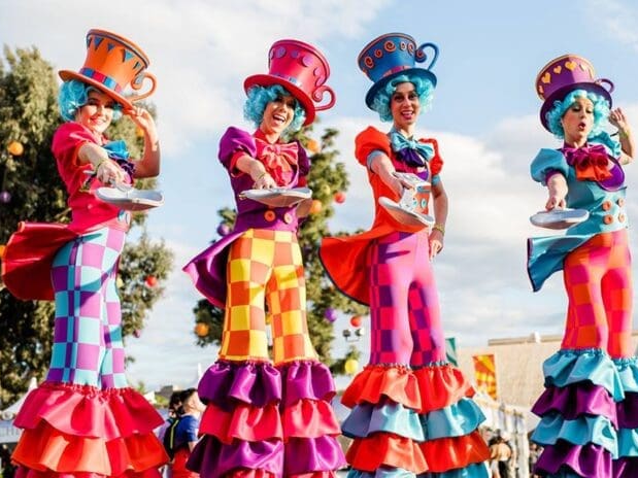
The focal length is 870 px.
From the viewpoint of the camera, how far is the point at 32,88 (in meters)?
19.7

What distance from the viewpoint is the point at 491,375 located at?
19.3 meters

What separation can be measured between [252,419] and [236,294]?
0.64 meters

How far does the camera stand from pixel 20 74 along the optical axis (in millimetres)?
20007

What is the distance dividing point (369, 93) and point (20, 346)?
18.3 metres

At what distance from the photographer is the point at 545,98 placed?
525 cm

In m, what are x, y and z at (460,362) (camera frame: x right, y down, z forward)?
(6.64, 5.79, 40.73)

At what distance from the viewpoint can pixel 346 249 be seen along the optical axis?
4.89 metres

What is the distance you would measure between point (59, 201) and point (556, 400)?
16.3 metres

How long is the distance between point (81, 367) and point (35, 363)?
18015 millimetres

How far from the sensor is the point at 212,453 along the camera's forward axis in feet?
13.8

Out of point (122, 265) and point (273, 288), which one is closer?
point (273, 288)

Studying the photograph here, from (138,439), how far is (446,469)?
1578 mm

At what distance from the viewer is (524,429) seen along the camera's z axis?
17.5 metres

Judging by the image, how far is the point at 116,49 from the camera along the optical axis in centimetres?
463

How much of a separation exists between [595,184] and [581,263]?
0.46 meters

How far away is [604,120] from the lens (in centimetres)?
521

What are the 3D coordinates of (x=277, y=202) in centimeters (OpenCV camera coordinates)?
(-20, -18, 424)

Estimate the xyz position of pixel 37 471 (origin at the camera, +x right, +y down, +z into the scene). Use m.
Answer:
(-1.33, 1.10, 4.12)

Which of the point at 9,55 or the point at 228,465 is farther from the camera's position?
the point at 9,55

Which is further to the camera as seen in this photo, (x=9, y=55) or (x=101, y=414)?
(x=9, y=55)
